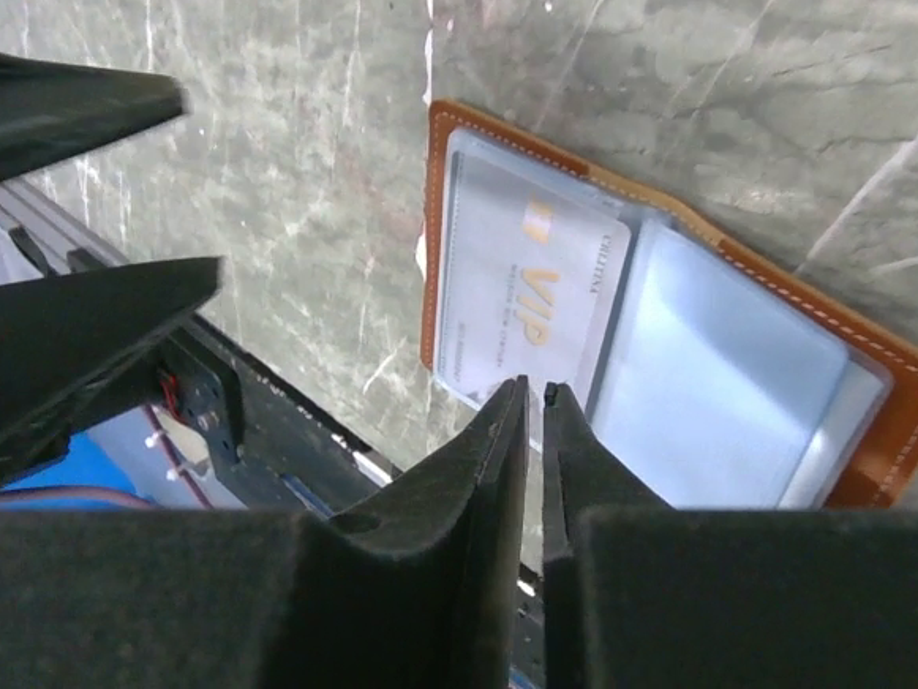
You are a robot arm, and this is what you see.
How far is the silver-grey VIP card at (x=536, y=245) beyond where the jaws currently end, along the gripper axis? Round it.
about 5 centimeters
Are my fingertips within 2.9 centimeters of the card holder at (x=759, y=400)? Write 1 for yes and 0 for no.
0
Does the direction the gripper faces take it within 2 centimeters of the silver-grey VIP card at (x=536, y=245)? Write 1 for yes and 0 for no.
1
